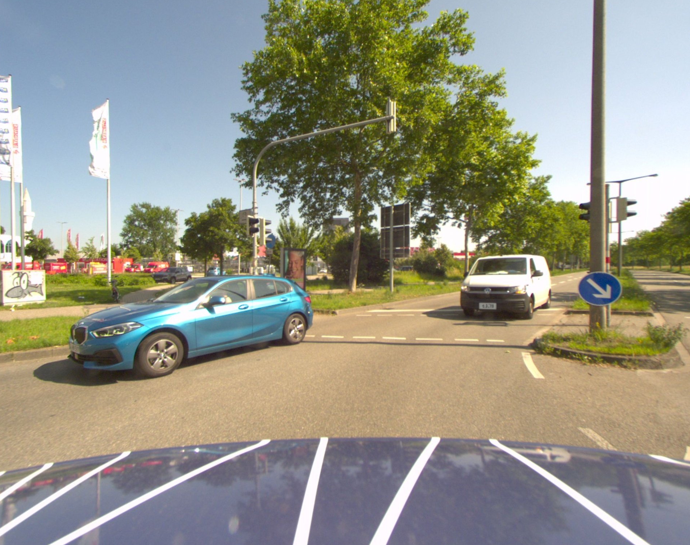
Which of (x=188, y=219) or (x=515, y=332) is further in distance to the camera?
(x=188, y=219)

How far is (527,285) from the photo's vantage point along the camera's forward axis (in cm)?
988

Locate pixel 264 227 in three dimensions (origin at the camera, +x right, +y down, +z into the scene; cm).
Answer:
(-244, -136, 979)

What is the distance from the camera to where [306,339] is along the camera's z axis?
6.74 meters

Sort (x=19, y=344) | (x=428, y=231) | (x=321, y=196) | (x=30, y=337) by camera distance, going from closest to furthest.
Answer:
(x=19, y=344) → (x=30, y=337) → (x=321, y=196) → (x=428, y=231)

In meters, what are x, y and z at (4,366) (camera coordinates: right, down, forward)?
(-5.71, 1.58, 5.18)

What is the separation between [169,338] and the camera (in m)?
4.57

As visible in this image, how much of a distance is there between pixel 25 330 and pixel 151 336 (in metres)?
5.60

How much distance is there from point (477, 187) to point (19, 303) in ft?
84.9

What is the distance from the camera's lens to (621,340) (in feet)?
25.1

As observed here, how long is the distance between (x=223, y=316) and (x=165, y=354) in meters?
1.07

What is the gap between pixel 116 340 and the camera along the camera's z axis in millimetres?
4196

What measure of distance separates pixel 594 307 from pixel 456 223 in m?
24.6

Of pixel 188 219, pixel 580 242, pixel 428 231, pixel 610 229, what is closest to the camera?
pixel 610 229

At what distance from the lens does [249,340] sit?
5641mm

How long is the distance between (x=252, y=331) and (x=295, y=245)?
51.7 ft

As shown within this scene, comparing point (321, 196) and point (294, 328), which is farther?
point (321, 196)

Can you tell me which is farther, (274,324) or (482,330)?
(482,330)

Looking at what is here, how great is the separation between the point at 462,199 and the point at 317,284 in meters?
14.4

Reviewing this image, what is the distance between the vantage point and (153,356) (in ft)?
14.4

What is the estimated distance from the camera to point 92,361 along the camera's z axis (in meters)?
4.08

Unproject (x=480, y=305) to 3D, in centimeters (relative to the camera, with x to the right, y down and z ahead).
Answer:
(407, 101, 1027)

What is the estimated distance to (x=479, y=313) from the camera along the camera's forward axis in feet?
36.5
